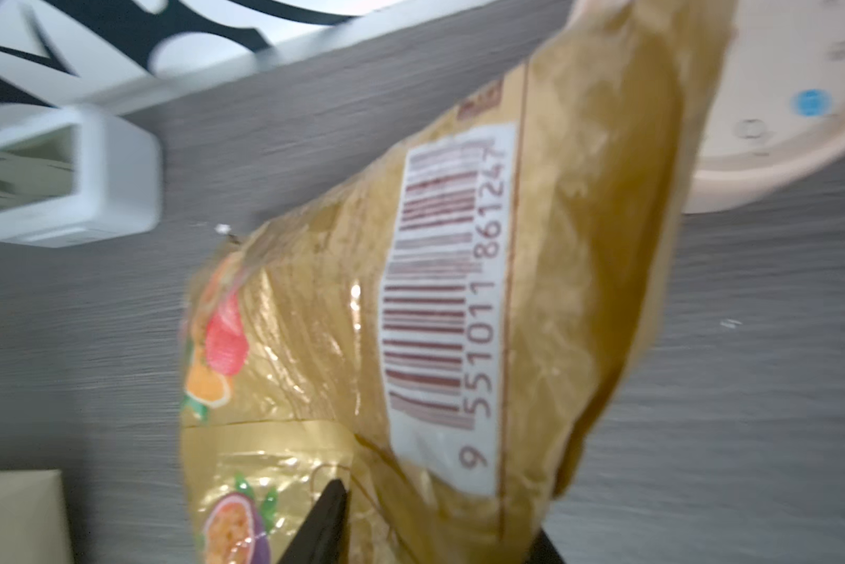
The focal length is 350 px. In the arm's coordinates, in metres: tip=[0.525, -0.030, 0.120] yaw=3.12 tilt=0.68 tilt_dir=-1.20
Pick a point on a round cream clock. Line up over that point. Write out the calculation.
Round cream clock: pixel (833, 43)
Going straight down, the gripper lands at: (494, 427)
Gap right in the picture ≈ 0.141 m
Gap up in the picture ≈ 0.150 m
Picture right, in the arm's axes = (cos(yaw), sin(yaw)) = (cos(3.12), sin(3.12)) = (-1.000, 0.022)
Picture up, in the arm's axes = (-sin(yaw), cos(yaw)) = (-0.022, -1.000)
Move = gap right × picture right + gap up × picture up = 0.141 × (-1.000, 0.022) + 0.150 × (-0.022, -1.000) = (-0.144, -0.147) m
New position = tip + move = (0.525, -0.030) + (-0.144, -0.147) = (0.381, -0.177) m
Distance to move = √((-0.144)² + (-0.147)²) = 0.206 m
Lined up already (within 0.02 m)? 0.206 ≥ 0.02, so no
